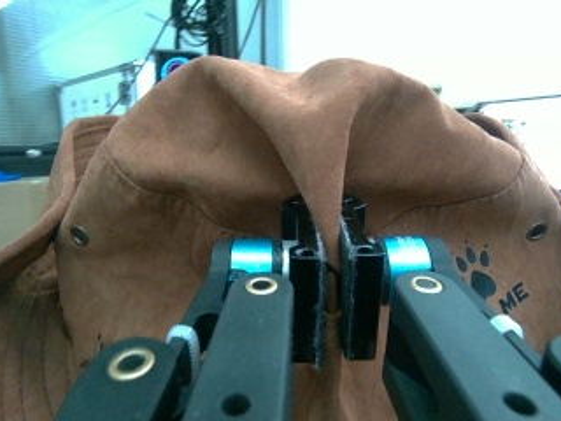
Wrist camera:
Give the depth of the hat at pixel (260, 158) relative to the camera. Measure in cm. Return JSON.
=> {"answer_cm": 13}
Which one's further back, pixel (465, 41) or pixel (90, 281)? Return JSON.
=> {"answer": "pixel (465, 41)"}
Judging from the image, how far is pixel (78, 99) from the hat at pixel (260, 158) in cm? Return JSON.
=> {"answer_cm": 236}
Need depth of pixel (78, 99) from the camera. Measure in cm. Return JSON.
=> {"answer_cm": 212}
